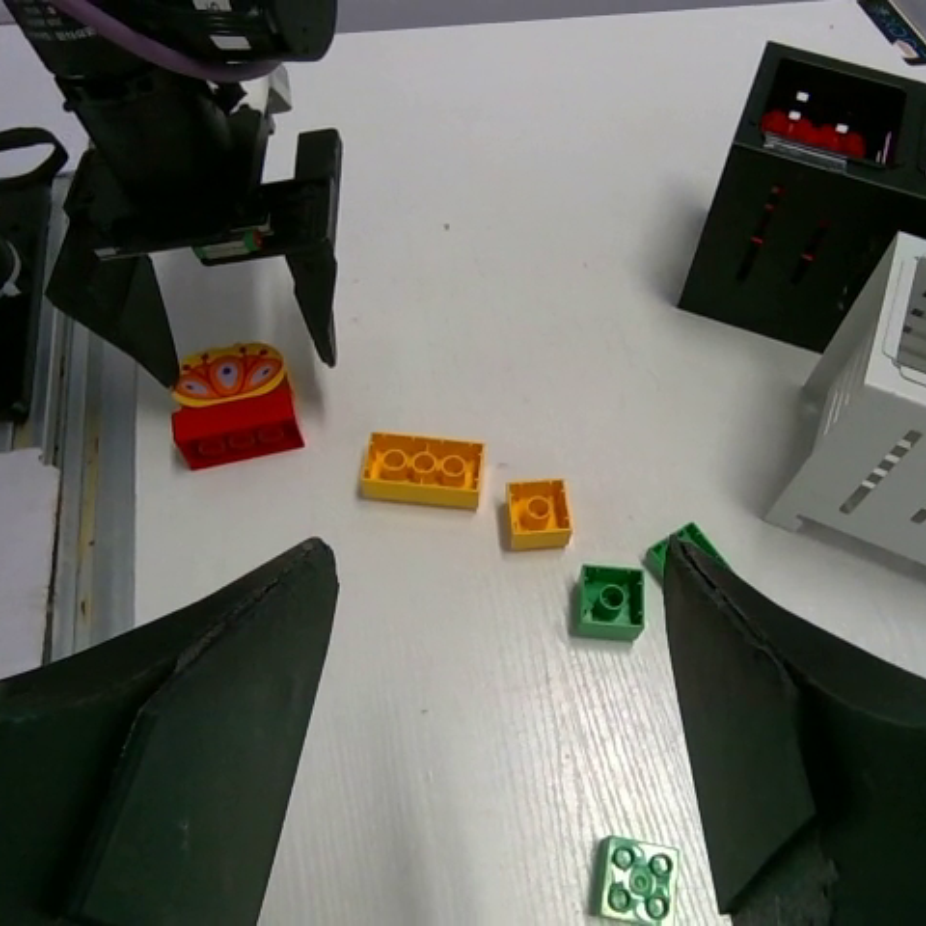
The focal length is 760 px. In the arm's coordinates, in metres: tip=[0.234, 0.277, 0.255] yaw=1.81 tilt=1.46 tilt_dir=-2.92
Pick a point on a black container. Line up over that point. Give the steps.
Black container: pixel (863, 182)
Spot straight below the gripper: (470, 787)
Gap right in the image ≈ 0.190 m
Gap up in the image ≈ 0.276 m
Image right, in the arm's axes = (cos(yaw), sin(yaw)) = (cos(1.81), sin(1.81)) = (-0.237, 0.972)
Image up, in the arm's axes = (-sin(yaw), cos(yaw)) = (-0.972, -0.237)
Move = gap right × image right + gap up × image up = 0.190 × (-0.237, 0.972) + 0.276 × (-0.972, -0.237) = (-0.313, 0.119) m
New position = tip + move = (0.234, 0.277) + (-0.313, 0.119) = (-0.079, 0.396) m
Length of the move = √((-0.313)² + 0.119²) = 0.335 m
Lined up before moving (within 0.02 m)? 0.335 ≥ 0.02, so no
